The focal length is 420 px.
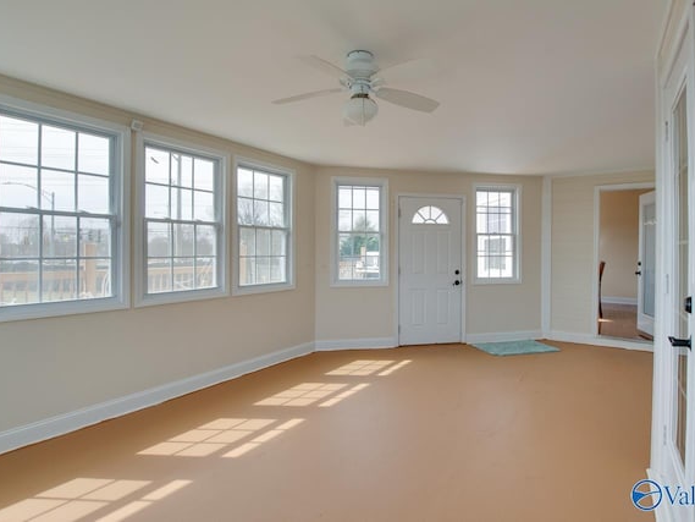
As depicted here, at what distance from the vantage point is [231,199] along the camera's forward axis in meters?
4.43

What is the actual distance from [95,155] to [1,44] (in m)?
1.05

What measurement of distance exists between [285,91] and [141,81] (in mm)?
962

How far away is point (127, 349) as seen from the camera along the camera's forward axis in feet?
11.5

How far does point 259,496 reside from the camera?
228 centimetres

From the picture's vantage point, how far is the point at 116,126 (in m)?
3.42

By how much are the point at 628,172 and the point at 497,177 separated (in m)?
1.72

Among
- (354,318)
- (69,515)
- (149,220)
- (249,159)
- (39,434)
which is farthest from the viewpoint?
(354,318)

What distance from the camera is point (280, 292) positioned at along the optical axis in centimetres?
503

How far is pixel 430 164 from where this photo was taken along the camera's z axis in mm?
5339

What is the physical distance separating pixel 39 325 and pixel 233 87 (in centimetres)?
215

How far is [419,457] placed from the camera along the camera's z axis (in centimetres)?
269

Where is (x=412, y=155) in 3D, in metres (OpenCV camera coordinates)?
(0.76, -1.24, 4.89)

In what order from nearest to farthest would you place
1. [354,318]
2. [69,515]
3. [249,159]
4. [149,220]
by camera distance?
[69,515], [149,220], [249,159], [354,318]

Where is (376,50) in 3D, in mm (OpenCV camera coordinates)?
(168, -1193, 2363)

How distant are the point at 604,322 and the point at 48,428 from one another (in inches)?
312

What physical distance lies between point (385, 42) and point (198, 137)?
2.43m

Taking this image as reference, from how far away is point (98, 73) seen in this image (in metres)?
2.76

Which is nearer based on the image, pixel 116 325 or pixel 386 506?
pixel 386 506

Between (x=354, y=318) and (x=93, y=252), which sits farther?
(x=354, y=318)

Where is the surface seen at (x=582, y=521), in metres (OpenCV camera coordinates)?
(1.16, 1.29, 2.03)

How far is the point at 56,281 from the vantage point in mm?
3120

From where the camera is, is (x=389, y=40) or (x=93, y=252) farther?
(x=93, y=252)
